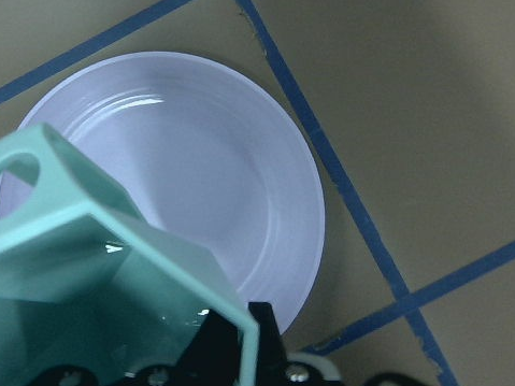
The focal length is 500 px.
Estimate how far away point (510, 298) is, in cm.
30.6
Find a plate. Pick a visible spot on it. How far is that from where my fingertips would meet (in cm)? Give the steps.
Where the fingertips would meet: pixel (234, 333), depth: about 16.0 cm
Plate: pixel (212, 160), depth: about 31.4 cm
Forward = object depth - fingertip depth = 31.4 - 16.0 = 15.4 cm
Right of the fingertips: about -0.2 cm
Down from the fingertips: about -5.4 cm
Straight-line distance = sqrt(forward^2 + right^2 + down^2) = sqrt(15.4^2 + (-0.2)^2 + (-5.4)^2) = 16.3 cm
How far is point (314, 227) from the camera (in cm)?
29.2
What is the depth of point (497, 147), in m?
0.308
